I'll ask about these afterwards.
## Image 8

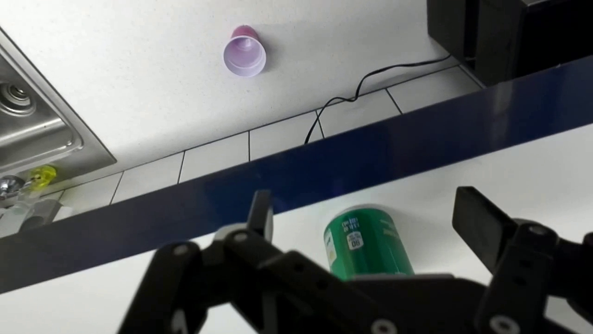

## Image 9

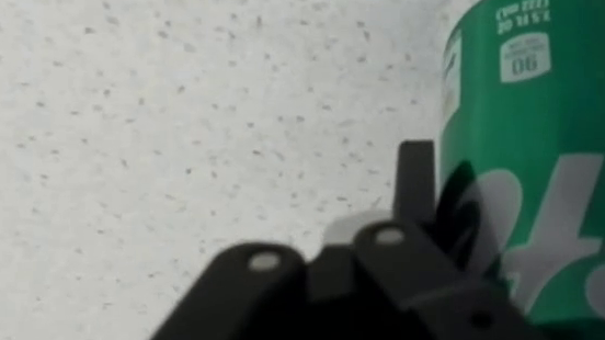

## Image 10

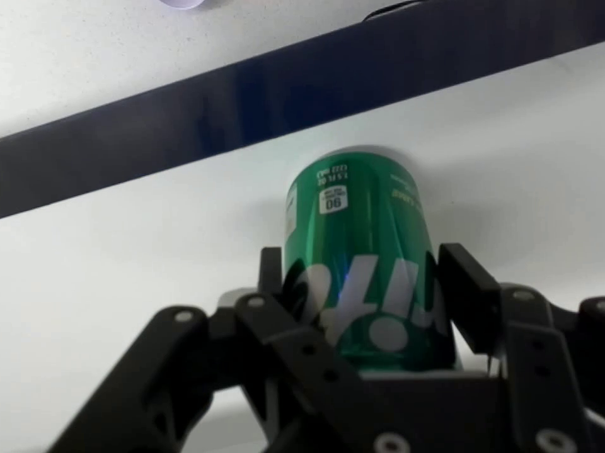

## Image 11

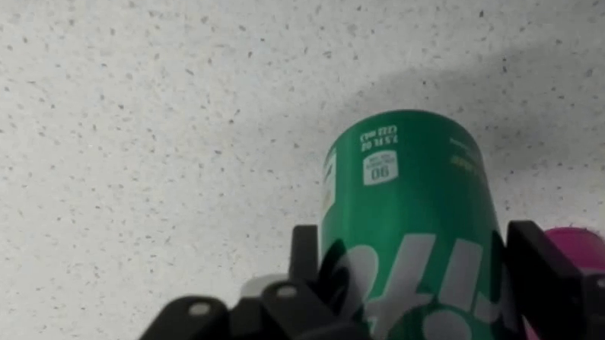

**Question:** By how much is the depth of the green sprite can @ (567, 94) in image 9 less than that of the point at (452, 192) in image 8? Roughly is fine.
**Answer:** 114 mm

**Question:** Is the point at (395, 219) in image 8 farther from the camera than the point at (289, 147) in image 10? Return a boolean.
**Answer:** true

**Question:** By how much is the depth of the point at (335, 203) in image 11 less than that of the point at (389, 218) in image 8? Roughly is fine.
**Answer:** 92 mm

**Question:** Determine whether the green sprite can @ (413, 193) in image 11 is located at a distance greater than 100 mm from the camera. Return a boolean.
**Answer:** true

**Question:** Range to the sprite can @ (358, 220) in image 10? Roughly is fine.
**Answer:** 155 mm

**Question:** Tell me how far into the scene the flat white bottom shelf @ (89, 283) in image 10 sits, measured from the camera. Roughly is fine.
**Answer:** 227 mm

